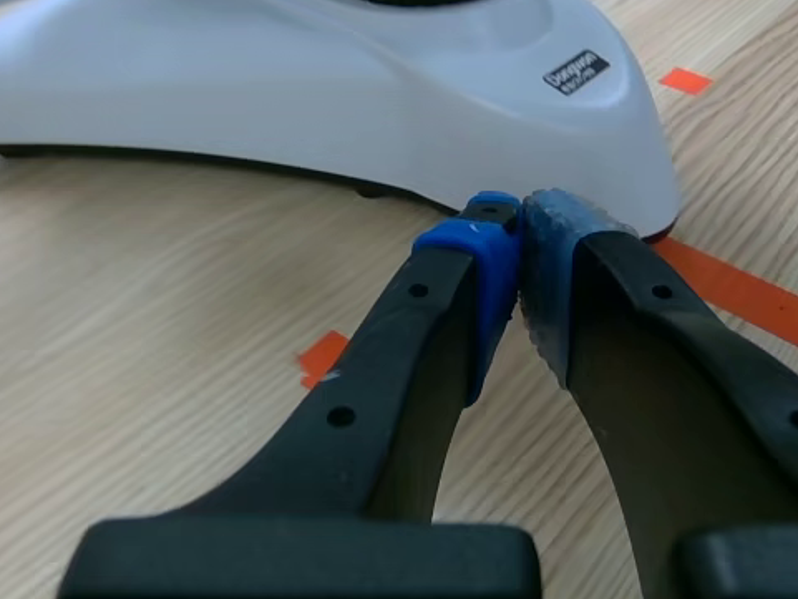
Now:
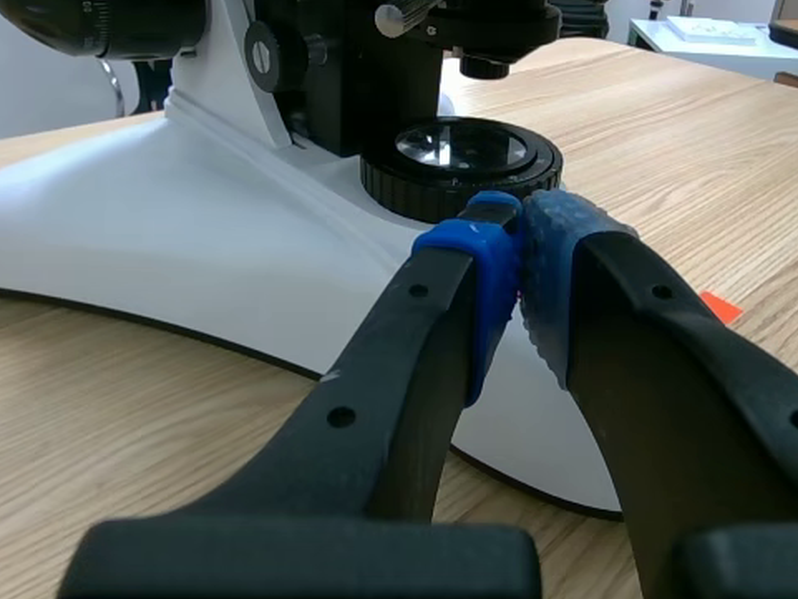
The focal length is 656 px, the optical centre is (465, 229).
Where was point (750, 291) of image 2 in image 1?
[720, 62]
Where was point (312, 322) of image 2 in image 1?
[314, 123]
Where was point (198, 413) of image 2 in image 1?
[224, 224]
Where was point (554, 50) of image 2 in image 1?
out of view
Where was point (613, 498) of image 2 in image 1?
hidden
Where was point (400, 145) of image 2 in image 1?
out of view
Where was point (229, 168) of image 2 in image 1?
out of view
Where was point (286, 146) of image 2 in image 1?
out of view
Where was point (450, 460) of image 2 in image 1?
hidden
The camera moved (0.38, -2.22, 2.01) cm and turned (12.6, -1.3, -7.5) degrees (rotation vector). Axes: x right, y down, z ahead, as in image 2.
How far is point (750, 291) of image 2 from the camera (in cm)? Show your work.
Match in image 1: (720, 62)
Lens distortion: small
With the camera's turn undone = (720, 62) rotated by (-12.6, 1.3, 7.5) degrees = (741, 243)
Disparity in y = 243 - 291 = -48 px
Pixels from centre = 243 - 229 = 14 px
Depth = (focal length × move down - pixels from centre × move ahead) / disparity = (656 × (-2.22) - 14 × 2.01) / (-48) = (-1456.32 - 28.14) / (-48) = -1484.46 / (-48) = 30.9 cm
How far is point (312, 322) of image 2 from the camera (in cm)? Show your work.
Match in image 1: (314, 123)
Lens distortion: small
With the camera's turn undone = (314, 123) rotated by (-12.6, 1.3, 7.5) degrees = (337, 251)
Disparity in y = 251 - 322 = -71 px
Pixels from centre = 251 - 229 = 22 px
Depth = (focal length × move down - pixels from centre × move ahead) / disparity = (656 × (-2.22) - 22 × 2.01) / (-71) = (-1456.32 - 44.22) / (-71) = -1500.54 / (-71) = 21.1 cm
